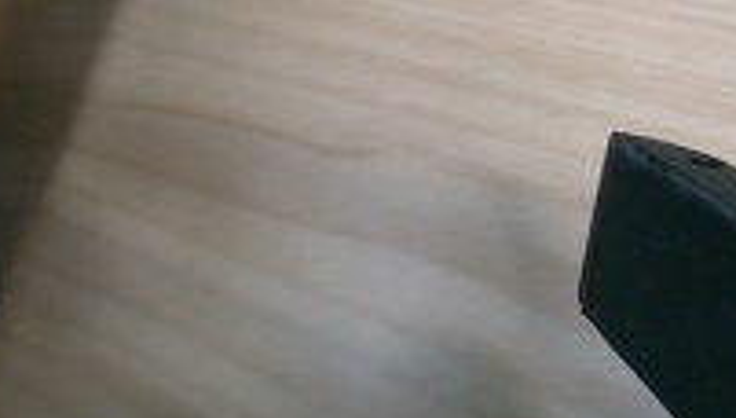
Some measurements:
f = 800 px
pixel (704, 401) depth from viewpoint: 8.6 cm
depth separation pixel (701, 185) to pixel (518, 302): 4.4 cm
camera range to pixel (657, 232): 9.1 cm
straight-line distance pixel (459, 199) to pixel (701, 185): 5.6 cm
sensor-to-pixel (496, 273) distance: 13.3 cm
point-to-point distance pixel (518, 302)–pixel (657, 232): 4.2 cm
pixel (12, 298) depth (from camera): 13.0 cm
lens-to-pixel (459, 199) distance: 14.0 cm
